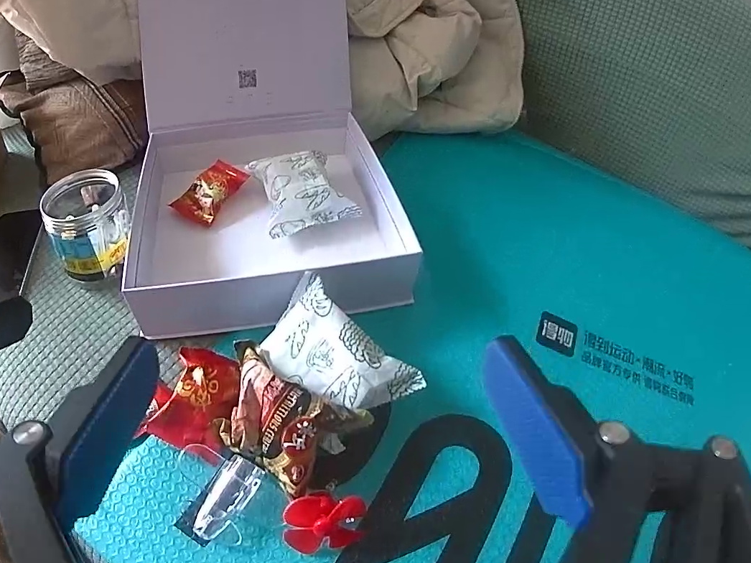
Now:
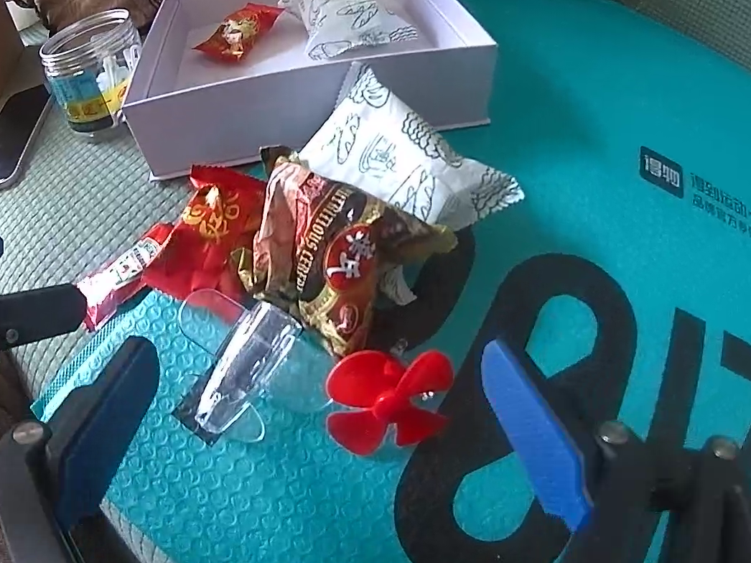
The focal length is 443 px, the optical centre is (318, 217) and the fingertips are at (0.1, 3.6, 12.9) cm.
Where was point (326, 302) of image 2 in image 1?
[282, 461]
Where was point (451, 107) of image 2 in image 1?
[382, 294]
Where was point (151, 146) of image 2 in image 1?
[143, 319]
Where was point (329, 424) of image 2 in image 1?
[285, 535]
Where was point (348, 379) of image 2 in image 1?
[297, 511]
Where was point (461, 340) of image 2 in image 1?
[375, 479]
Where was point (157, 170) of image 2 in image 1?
[147, 332]
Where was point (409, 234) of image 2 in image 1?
[339, 419]
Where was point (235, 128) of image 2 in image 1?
[211, 311]
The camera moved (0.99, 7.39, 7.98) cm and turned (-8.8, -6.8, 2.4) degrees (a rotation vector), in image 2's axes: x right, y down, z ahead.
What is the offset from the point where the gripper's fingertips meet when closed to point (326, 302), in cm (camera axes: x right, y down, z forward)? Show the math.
Same point in image 1: (282, 461)
Lens distortion: too large to triangulate
Estimated depth ~ 17.2 cm
Right of the camera = (x - centre x) * depth / focal length = (326 - 318) * 17.2 / 443 = 0.3 cm
Down from the camera = (y - centre y) * depth / focal length = (302 - 217) * 17.2 / 443 = 3.3 cm
Offset = (right, down, depth) - fingertips = (0.3, 3.3, 17.2) - (0.1, 3.6, 12.9) = (0.2, -0.3, 4.3) cm
Would closing now pinch that exact spot? no
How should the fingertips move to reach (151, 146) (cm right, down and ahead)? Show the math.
Same point in image 1: (143, 319)
Lens distortion: too large to triangulate
Estimated depth ~ 25.0 cm
Right of the camera ~ -10.1 cm
Down from the camera ~ -4.3 cm
Offset = (right, down, depth) - fingertips = (-10.1, -4.3, 25.0) - (0.1, 3.6, 12.9) = (-10.2, -7.9, 12.1) cm
Would closing now pinch that exact spot? no
